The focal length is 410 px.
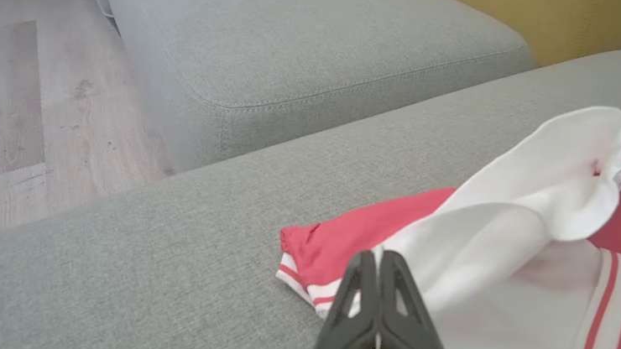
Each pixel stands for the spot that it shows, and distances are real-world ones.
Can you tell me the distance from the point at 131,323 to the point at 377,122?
267 mm

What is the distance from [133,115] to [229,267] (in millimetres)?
1085

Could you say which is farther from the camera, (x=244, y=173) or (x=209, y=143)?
(x=209, y=143)

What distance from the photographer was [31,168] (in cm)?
102.4

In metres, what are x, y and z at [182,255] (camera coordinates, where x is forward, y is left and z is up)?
(0.245, 0.073, -0.047)

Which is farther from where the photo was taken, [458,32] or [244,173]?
[458,32]

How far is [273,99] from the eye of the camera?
503 mm

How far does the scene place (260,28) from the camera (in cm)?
61.7

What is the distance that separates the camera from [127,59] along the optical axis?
1.52 m

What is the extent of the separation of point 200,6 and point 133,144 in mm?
496

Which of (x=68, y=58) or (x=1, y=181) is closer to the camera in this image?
(x=1, y=181)

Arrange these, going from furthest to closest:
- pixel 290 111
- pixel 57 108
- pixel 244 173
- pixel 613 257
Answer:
1. pixel 57 108
2. pixel 290 111
3. pixel 244 173
4. pixel 613 257

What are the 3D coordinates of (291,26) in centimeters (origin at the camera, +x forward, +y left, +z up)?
(61.6, 2.3, 20.5)

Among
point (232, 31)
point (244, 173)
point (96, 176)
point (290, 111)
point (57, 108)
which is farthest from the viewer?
point (57, 108)

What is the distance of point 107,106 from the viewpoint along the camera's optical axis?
125.4 cm

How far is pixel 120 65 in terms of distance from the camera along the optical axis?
4.864 ft

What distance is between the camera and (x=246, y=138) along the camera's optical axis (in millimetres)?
494

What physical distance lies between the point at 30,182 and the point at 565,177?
1.09m

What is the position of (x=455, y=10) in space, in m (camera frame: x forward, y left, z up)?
(0.706, -0.246, 0.279)

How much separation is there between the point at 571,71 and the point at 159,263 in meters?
0.47

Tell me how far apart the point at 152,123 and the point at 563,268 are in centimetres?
112.4

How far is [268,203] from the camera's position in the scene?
280 millimetres

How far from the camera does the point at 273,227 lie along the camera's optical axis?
0.839 ft
